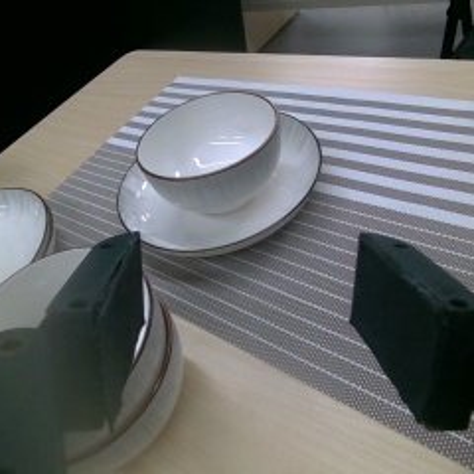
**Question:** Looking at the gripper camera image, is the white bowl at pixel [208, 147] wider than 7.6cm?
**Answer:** Yep

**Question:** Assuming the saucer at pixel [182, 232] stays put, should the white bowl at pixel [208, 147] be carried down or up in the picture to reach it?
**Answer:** Down

